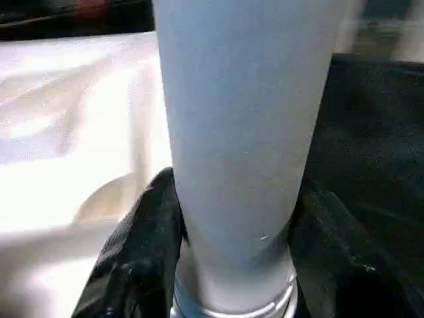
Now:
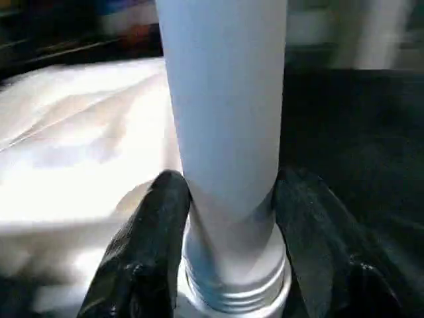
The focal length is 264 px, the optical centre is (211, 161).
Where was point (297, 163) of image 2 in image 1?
hidden
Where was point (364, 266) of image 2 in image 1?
on the gripper
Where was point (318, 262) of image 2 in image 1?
on the gripper
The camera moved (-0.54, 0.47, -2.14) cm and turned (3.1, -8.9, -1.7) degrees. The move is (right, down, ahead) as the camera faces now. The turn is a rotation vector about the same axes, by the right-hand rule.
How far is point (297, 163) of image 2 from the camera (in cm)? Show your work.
Match in image 1: hidden, so can't triangulate
Estimated depth ≈ 25.8 cm
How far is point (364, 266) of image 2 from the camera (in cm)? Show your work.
Match in image 1: it moves with the camera, so can't triangulate
Estimated depth ≈ 4.7 cm
